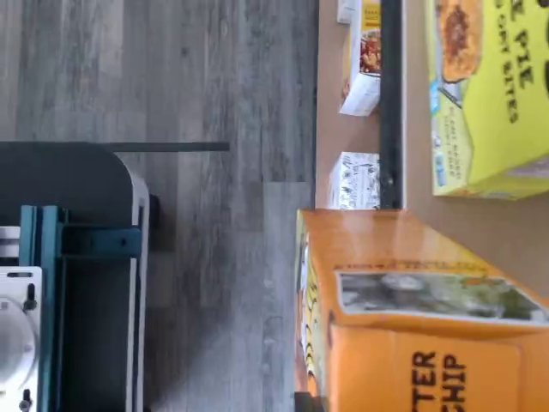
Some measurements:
Q: Give the pixel coordinates of a black rail. Return JSON.
A: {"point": [391, 103]}
Q: In this image, which is closer: the surface at (8, 175) or the surface at (67, 83)? Return JSON.
A: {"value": "surface at (8, 175)"}
Q: depth of the surface at (202, 97)
(in centimeters) Return JSON.
A: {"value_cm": 105.4}
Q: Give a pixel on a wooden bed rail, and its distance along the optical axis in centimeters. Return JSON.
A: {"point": null, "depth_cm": null}
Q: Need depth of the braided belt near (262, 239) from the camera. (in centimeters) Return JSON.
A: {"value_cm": null}
